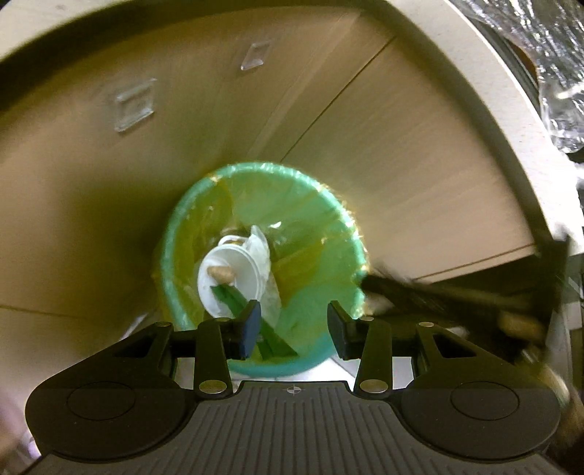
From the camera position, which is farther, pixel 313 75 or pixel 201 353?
pixel 313 75

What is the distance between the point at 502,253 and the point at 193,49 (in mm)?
446

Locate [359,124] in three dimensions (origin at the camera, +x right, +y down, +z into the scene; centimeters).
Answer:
(9.1, -16.1, 34.2)

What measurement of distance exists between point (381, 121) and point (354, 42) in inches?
4.40

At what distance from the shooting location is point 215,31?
121 millimetres

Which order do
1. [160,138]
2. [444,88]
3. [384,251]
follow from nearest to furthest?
[160,138], [444,88], [384,251]

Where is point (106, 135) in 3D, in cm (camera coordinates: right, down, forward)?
(-10.7, -6.1, 12.1)

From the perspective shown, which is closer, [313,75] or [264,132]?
[313,75]

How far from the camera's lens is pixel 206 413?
0.165ft

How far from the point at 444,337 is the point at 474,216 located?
12.85 inches

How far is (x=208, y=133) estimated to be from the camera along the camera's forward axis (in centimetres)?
24.0

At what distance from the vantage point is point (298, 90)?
0.31 meters

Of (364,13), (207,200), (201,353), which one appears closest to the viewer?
(201,353)

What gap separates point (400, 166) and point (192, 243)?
30.9 cm

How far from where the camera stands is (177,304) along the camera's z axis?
11.72 inches

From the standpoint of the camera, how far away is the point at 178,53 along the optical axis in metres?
0.11

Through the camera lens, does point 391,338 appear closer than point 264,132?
Yes

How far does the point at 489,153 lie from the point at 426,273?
25.5cm

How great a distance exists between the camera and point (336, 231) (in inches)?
17.20

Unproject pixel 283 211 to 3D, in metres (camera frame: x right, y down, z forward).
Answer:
(-0.017, -0.051, 0.452)

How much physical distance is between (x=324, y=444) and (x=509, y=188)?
36.6cm

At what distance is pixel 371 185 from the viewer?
40.4 centimetres

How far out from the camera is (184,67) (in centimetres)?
13.0
